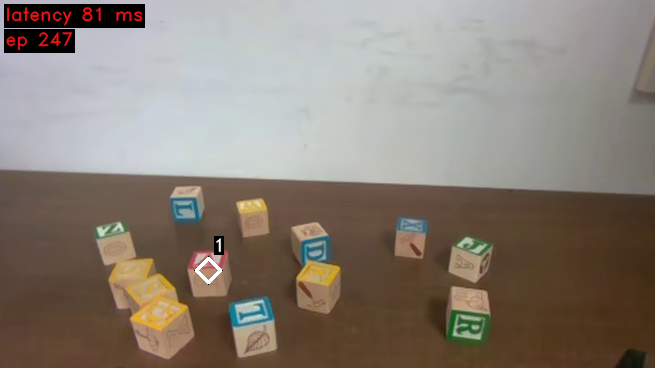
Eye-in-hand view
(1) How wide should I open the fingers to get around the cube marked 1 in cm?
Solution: About 3 cm.
